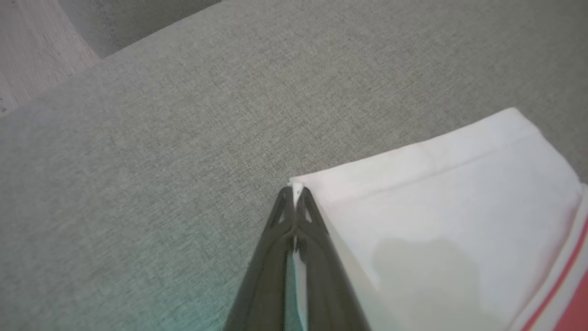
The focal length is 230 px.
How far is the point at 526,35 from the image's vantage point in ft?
0.443

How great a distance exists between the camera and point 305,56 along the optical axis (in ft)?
0.400

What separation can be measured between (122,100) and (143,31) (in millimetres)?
185

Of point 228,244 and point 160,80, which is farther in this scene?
point 160,80

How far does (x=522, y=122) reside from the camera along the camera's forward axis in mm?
118

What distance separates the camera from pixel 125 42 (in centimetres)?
23.6

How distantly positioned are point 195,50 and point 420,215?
5.65 inches

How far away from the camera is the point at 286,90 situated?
0.116 meters

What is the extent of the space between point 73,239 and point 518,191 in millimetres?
209

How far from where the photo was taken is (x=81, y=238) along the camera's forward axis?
0.306 feet

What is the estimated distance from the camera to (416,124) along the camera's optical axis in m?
0.114

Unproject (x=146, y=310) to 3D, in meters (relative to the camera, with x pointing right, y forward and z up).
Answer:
(-0.060, 0.088, -0.055)

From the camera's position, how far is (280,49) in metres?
0.123

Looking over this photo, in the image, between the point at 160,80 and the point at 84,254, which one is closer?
the point at 84,254

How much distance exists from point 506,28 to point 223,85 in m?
0.181

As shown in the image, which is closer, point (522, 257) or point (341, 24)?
point (522, 257)

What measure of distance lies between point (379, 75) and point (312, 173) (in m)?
0.067

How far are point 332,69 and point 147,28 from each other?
23.5 cm

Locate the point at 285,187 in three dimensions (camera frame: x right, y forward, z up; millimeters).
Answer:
(-4, 98, -5)

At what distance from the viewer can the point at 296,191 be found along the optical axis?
9.6 centimetres

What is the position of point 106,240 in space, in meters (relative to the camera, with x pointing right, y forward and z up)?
(-0.081, 0.093, -0.028)
